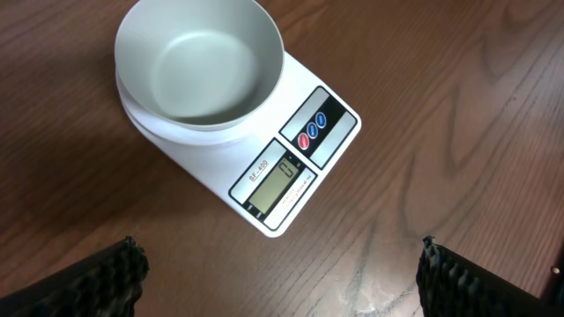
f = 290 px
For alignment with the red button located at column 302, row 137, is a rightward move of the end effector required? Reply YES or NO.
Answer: YES
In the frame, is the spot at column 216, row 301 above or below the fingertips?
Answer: below
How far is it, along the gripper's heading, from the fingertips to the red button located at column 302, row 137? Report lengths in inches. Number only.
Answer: 7.3
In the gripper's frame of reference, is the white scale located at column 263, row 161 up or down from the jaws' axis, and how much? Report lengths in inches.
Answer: down: 1.7
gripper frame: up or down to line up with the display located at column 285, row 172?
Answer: down
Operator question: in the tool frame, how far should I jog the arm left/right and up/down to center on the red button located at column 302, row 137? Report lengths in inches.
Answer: right: 0.7 and down: 1.2
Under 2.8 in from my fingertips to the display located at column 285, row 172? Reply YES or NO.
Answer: NO
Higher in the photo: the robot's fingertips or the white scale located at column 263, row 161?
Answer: the white scale located at column 263, row 161
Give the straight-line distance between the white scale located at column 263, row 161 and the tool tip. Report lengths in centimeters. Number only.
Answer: 16.9
